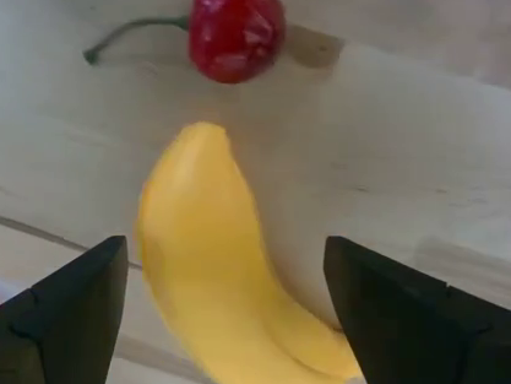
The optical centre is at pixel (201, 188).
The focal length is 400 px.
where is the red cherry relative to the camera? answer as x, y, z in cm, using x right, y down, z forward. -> (0.7, -3.4, 8.6)
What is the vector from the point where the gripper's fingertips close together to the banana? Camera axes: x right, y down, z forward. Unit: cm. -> (-0.5, 0.7, 1.2)
